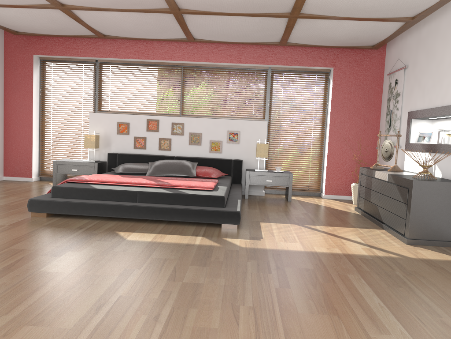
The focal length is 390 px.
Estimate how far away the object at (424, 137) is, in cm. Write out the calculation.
Edge pixels: (416, 142), (432, 132)
Real size ≈ 23.4 cm
Size in the image = √((432 - 416)² + (142 - 132)²) = 19 px
Distance from the camera = focal length · real size / size in the image = 390 · 23.4 / 19 = 480.3 cm
